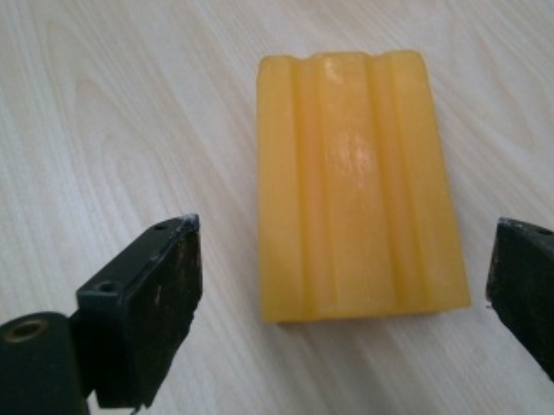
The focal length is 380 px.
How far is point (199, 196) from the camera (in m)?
0.170
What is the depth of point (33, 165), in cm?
17.5
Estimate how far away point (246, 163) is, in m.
0.175
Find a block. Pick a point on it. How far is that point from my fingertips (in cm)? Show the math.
Where the fingertips would meet: pixel (337, 229), depth ≈ 11.2 cm
Block: pixel (360, 244), depth ≈ 13.3 cm
Forward = object depth − fingertip depth = 13.3 − 11.2 = 2.1 cm
Right of the fingertips ≈ 1.0 cm
Down from the fingertips ≈ 0.7 cm
Straight-line distance = √(forward² + right² + down²) = √(2.1² + 1.0² + 0.7²) = 2.4 cm
